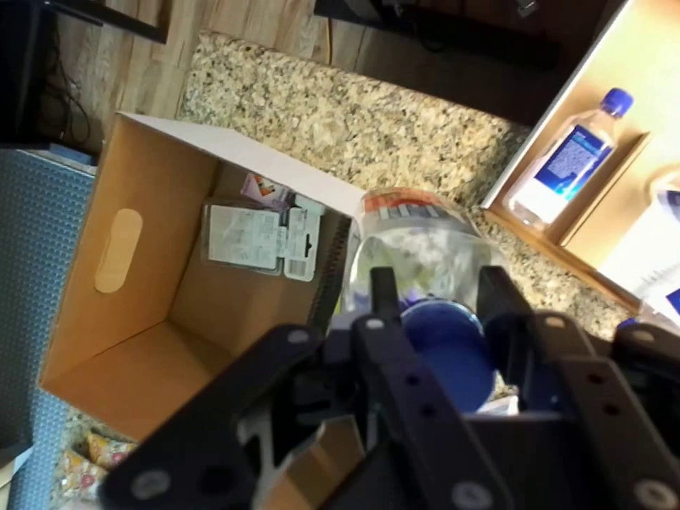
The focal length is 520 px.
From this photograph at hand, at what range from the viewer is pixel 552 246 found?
0.66m

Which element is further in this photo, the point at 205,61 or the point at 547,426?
the point at 205,61

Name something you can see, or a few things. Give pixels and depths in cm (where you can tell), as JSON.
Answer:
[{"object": "small purple packet", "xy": [263, 189]}, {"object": "white label", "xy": [244, 238], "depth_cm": 73.9}, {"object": "shallow carton", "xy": [663, 57], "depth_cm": 59.9}, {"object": "speckled table", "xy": [343, 107], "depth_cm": 70.2}]

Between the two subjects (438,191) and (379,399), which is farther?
(438,191)

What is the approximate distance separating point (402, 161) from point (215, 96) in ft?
0.93

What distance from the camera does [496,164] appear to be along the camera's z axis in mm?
668

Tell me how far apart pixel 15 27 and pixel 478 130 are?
156.4cm

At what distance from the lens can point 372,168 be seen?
0.71 m

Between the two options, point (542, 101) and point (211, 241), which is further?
point (542, 101)

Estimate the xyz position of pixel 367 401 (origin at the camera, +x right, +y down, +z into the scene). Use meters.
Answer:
(0.006, 0.031, 0.110)

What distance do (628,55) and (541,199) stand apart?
0.664 feet

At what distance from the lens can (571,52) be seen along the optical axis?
134.1cm

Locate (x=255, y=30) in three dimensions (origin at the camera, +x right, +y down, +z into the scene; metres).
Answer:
(-0.253, -0.675, 1.564)

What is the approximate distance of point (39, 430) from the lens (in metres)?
2.02

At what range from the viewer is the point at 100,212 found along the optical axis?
0.54 meters

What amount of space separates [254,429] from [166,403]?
0.58 meters

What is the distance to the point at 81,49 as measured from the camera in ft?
5.55

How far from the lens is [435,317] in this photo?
153mm
